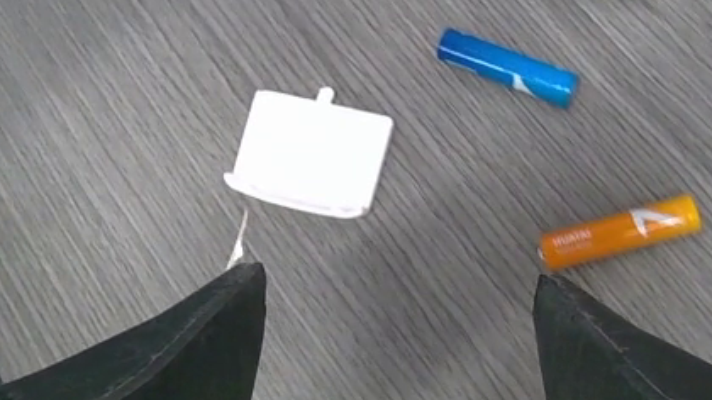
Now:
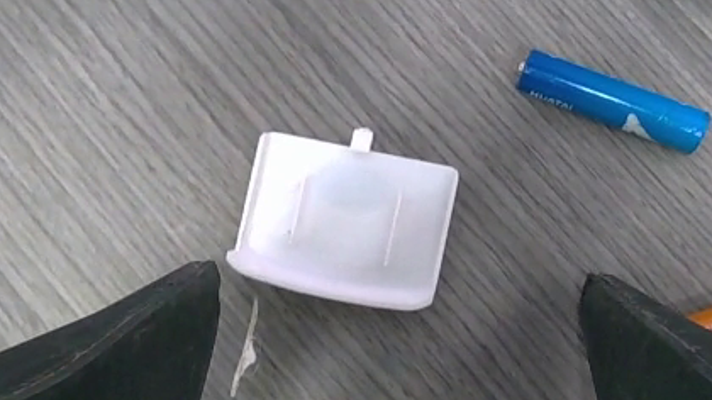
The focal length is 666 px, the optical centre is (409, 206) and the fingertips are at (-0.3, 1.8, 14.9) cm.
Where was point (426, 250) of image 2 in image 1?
[366, 177]
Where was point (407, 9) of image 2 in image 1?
[367, 1]
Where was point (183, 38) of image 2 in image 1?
[212, 24]
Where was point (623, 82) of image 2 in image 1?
[513, 52]
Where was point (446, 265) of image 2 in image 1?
[380, 188]
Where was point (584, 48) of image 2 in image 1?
[494, 28]
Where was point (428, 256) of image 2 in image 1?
[367, 182]
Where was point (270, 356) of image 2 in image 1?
[253, 253]
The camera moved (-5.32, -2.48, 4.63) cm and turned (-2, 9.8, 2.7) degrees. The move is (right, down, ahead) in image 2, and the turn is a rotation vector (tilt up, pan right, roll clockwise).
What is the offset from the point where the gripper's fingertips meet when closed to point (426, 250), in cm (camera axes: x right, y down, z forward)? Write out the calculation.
Match in image 1: (366, 177)
Lens distortion: small
Corrected for the turn = (366, 177) rotated by (2, -9.8, -2.7) degrees = (247, 157)
Parallax in x = 247 - 426 = -179 px
Pixels from centre = 247 - 409 = -162 px
Depth = (focal length * move right - pixels from centre * move ahead) / parallax = (666 * (-5.32) - (-162) * 4.63) / (-179) = (-3543.12 - (-750.06)) / (-179) = -2793.06 / (-179) = 15.6 cm
Right of the camera = (x - centre x) * depth / focal length = (426 - 409) * 15.6 / 666 = 0.4 cm
Down from the camera = (y - centre y) * depth / focal length = (250 - 206) * 15.6 / 666 = 1.0 cm
From the fingertips = (right, down, depth) - fingertips = (0.4, 1.0, 15.6) - (-0.3, 1.8, 14.9) = (0.7, -0.8, 0.7) cm
Between the fingers? maybe
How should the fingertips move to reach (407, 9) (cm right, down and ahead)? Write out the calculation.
Match in image 1: (367, 1)
Lens distortion: small
Corrected for the turn = (367, 1) rotated by (2, -9.8, -2.7) degrees = (238, -26)
Parallax in x = 238 - 407 = -169 px
Pixels from centre = 238 - 409 = -171 px
Depth = (focal length * move right - pixels from centre * move ahead) / parallax = (666 * (-5.32) - (-171) * 4.63) / (-169) = (-3543.12 - (-791.73)) / (-169) = -2751.39 / (-169) = 16.3 cm
Right of the camera = (x - centre x) * depth / focal length = (407 - 409) * 16.3 / 666 = 0.0 cm
Down from the camera = (y - centre y) * depth / focal length = (9 - 206) * 16.3 / 666 = -4.8 cm
From the fingertips = (right, down, depth) - fingertips = (0.0, -4.8, 16.3) - (-0.3, 1.8, 14.9) = (0.3, -6.6, 1.4) cm
Between the fingers? no
